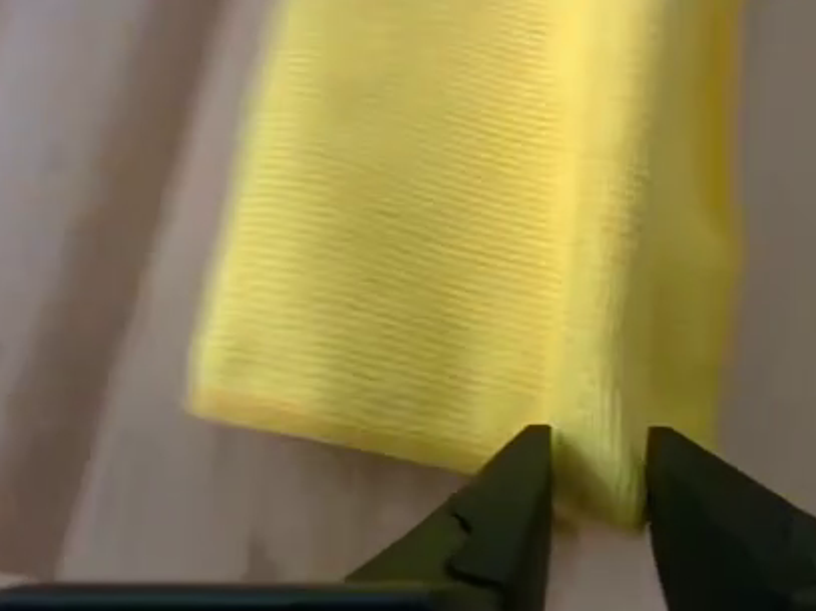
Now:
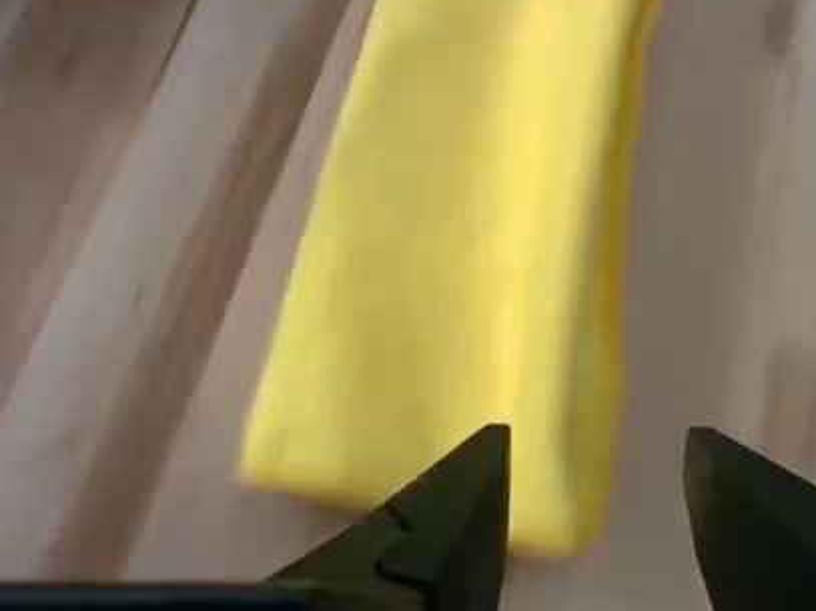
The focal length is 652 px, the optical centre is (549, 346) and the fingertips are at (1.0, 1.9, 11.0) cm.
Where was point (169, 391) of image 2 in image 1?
[109, 288]
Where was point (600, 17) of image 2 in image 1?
out of view
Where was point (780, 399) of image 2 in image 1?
out of view
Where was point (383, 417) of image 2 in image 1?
[387, 323]
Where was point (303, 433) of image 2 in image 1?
[276, 347]
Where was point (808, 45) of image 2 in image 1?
out of view
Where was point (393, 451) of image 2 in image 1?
[403, 369]
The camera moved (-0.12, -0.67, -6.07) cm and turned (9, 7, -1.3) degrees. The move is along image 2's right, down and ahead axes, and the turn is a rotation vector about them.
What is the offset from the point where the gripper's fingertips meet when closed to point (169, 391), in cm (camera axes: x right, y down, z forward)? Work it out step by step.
Same point in image 1: (109, 288)
Lens distortion: small
Without the rotation = (109, 288) rotated by (-9, -7, 1.3) degrees = (-16, 378)
Disparity in x = -16 - 169 = -185 px
Pixels from centre = -16 - 549 = -565 px
Depth = (focal length * move right - pixels from centre * move ahead) / disparity = (652 * (-0.12) - (-565) * (-6.07)) / (-185) = (-78.24 - 3429.55) / (-185) = -3507.79 / (-185) = 19.0 cm
Right of the camera = (x - centre x) * depth / focal length = (169 - 549) * 19.0 / 652 = -11.1 cm
Down from the camera = (y - centre y) * depth / focal length = (391 - 346) * 19.0 / 652 = 1.3 cm
Offset = (right, down, depth) - fingertips = (-11.1, 1.3, 19.0) - (1.0, 1.9, 11.0) = (-12.1, -0.6, 8.0) cm
Between the fingers? no
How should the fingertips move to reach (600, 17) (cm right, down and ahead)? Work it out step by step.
Same point in image 1: out of view, so can't triangulate
Estimated depth ≈ 24.0 cm
Right of the camera = (x - centre x) * depth / focal length = (600 - 549) * 24.0 / 652 = 1.9 cm
Down from the camera = (y - centre y) * depth / focal length = (17 - 346) * 24.0 / 652 = -12.1 cm
Offset = (right, down, depth) - fingertips = (1.9, -12.1, 24.0) - (1.0, 1.9, 11.0) = (0.9, -14.0, 13.0) cm
Between the fingers? no
